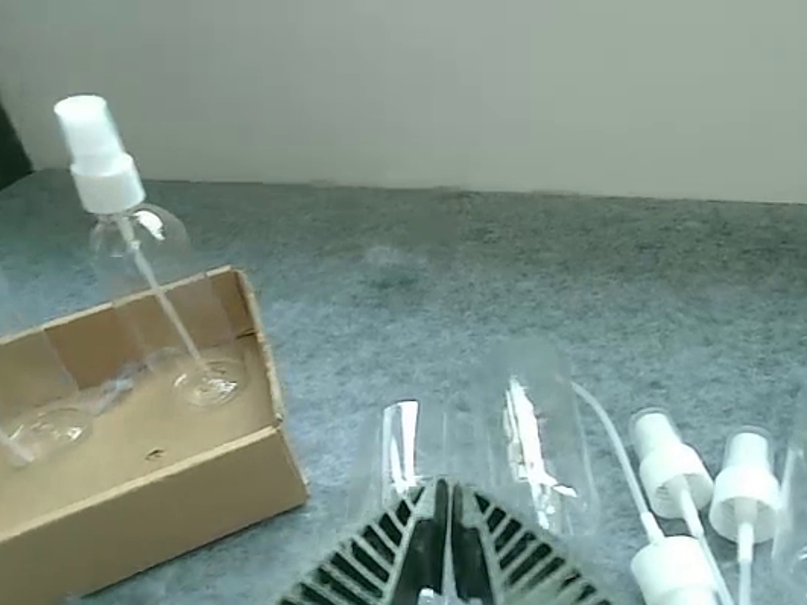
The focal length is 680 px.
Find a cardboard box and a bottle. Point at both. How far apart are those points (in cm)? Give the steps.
Cardboard box: at (166, 478), depth ≈ 24.2 cm
Bottle: at (180, 326), depth ≈ 31.1 cm
Gap across the image ≈ 6.4 cm
Depth gap = 31.1 - 24.2 = 6.9 cm
Distance = sqrt(gap across the image^2 + depth gap^2) = sqrt(6.4^2 + 6.9^2) = 9.4 cm
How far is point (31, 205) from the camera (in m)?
0.593
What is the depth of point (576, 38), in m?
0.402
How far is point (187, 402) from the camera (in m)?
0.335
